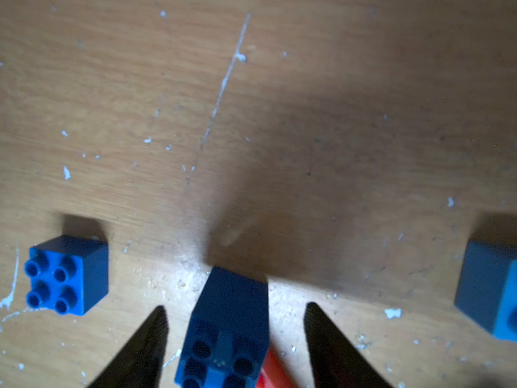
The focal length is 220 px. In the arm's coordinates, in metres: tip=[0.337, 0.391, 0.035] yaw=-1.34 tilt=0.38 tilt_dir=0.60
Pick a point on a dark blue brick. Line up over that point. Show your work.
Dark blue brick: pixel (227, 323)
Where the gripper would land: (231, 316)
Offset right in the image ≈ -0.001 m
Offset up in the image ≈ 0.004 m
Image right, in the arm's axes = (cos(yaw), sin(yaw)) = (cos(-1.34), sin(-1.34)) = (0.229, -0.973)
Image up, in the arm's axes = (-sin(yaw), cos(yaw)) = (0.973, 0.229)
Move = offset right × image right + offset up × image up = -0.001 × (0.229, -0.973) + 0.004 × (0.973, 0.229) = (0.004, 0.002) m
New position = tip + move = (0.337, 0.391) + (0.004, 0.002) = (0.341, 0.393) m
Distance to move = √(0.004² + 0.002²) = 0.004 m
Already lined up (within 0.02 m)? 0.004 < 0.02, so yes
